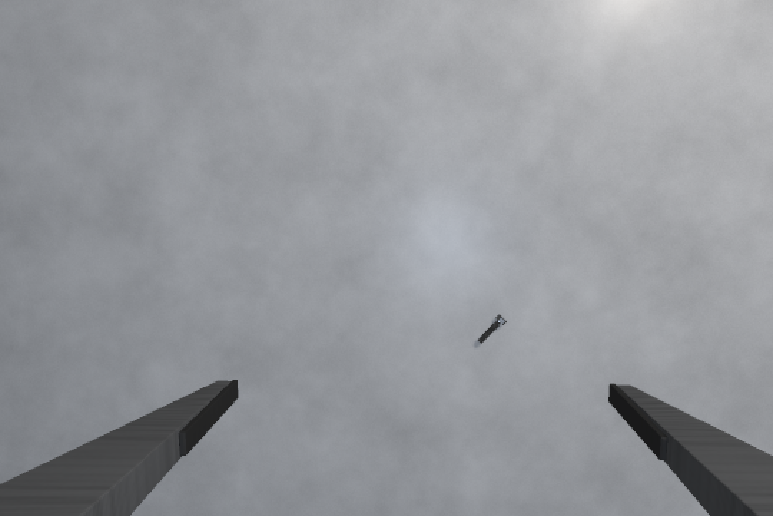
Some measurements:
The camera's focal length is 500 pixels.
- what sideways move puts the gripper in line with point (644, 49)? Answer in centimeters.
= right 13.5
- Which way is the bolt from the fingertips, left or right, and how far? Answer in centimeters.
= right 4.3
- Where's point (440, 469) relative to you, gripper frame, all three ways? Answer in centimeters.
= right 1.1, down 12.6, forward 17.3
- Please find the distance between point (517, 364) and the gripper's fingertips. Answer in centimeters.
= 19.3
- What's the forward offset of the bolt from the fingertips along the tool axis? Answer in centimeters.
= 17.2
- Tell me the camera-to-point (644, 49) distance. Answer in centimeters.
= 30.7
